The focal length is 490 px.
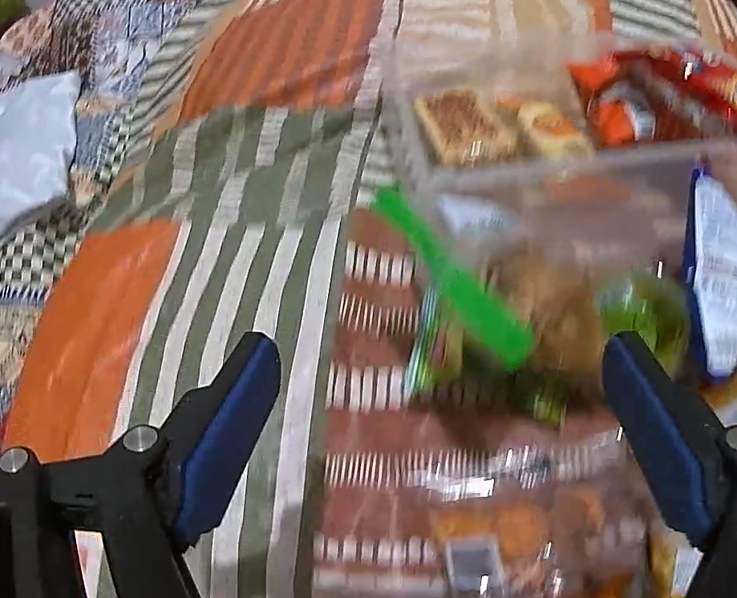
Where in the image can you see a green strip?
[455,277]

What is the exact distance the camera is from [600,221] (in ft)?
0.683

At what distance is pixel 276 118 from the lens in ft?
1.112

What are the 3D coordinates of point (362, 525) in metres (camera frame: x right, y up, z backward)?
(-0.005, -0.092, -0.184)

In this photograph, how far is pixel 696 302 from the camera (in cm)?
16.0

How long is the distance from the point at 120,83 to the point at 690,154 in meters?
0.841

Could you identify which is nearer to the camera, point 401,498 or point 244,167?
point 401,498

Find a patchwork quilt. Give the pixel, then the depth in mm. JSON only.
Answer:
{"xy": [282, 37], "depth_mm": 372}

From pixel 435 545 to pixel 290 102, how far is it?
0.302 m

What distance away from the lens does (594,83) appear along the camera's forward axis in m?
0.269

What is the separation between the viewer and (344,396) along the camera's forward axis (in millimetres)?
217

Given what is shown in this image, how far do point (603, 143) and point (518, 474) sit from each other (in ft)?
0.639

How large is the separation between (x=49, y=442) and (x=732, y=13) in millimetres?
763

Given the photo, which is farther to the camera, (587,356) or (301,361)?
(301,361)

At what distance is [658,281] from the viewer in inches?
7.07

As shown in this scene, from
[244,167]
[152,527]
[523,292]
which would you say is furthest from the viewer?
[244,167]

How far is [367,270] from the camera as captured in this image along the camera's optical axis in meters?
0.255

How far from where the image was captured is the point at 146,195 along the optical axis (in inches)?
13.18

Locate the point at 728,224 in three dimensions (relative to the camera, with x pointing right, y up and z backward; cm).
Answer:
(15.5, 2.7, -17.1)
